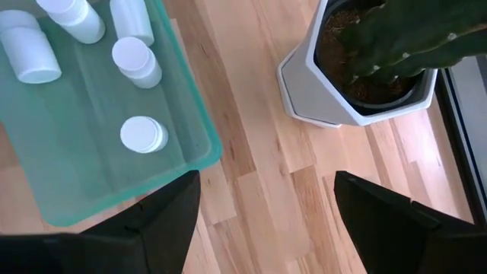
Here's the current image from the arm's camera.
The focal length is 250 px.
Compared with the jaws, the white hexagonal pot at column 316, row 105 is off to the right.
Compared with the jaws, the teal-green basket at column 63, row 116 is off to the left.
Compared with the jaws, the white bottle at column 135, row 11 is off to the left.
In the gripper's forward direction, the gap from the tips to the teal-green basket measures 19.5 cm.
For pointing at the white bottle at column 135, row 11, the required shift in the wrist image is up.
